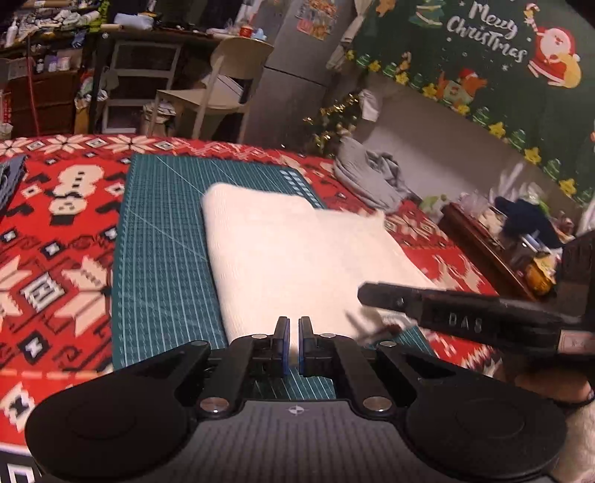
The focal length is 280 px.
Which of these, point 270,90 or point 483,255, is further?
point 270,90

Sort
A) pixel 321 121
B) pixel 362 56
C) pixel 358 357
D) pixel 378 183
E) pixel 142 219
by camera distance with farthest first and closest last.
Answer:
1. pixel 321 121
2. pixel 362 56
3. pixel 378 183
4. pixel 142 219
5. pixel 358 357

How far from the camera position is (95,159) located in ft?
1.02

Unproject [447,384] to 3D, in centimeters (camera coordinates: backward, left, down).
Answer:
(-6.2, -4.1, 3.4)

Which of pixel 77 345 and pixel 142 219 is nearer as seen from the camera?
pixel 77 345

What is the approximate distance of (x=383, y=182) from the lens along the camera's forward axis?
1.839 ft

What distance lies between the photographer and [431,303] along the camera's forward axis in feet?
0.50

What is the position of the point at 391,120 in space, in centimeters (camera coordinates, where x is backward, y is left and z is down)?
(-137.5, -53.1, -79.1)

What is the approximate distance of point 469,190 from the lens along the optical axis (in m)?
1.06

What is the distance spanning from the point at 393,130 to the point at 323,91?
0.60 m

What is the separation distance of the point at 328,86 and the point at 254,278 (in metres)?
1.83

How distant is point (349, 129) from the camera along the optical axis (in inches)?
60.61

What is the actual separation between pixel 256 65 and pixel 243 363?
4.210ft

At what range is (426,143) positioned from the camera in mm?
1222

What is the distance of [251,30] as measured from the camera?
1176 millimetres

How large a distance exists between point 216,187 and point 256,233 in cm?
7.8

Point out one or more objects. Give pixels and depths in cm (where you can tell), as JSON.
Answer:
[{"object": "red patterned cloth", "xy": [56, 238]}, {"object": "green cutting mat", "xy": [164, 253], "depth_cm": 24.0}, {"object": "white garment", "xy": [294, 256], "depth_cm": 25.8}]

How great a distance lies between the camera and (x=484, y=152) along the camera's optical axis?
94.8cm
